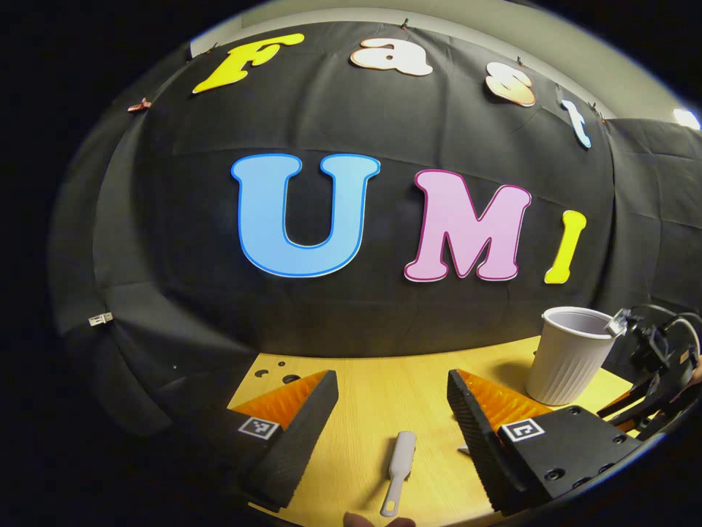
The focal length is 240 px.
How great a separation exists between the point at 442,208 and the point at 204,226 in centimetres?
50.8

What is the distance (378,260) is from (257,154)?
1.167 feet

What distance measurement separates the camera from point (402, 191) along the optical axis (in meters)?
0.434

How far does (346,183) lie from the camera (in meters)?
0.421

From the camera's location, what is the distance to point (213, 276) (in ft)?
1.544

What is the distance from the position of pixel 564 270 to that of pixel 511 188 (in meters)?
0.377

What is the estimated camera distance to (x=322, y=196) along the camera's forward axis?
429 millimetres

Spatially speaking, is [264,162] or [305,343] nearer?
[264,162]

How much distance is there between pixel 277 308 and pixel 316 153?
396mm

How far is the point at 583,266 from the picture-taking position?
50.3cm

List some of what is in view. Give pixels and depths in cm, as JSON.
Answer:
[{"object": "bin", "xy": [570, 354], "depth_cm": 26.9}]

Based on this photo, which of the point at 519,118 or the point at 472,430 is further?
the point at 519,118

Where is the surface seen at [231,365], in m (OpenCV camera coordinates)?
(-0.388, 0.345, 0.594)

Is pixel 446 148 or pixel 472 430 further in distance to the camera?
pixel 446 148

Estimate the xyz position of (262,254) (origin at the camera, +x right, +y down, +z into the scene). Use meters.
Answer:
(-0.180, -0.021, 0.453)

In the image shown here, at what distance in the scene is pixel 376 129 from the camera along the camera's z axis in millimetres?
402

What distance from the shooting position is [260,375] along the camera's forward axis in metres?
0.554

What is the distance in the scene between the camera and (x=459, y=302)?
543 mm
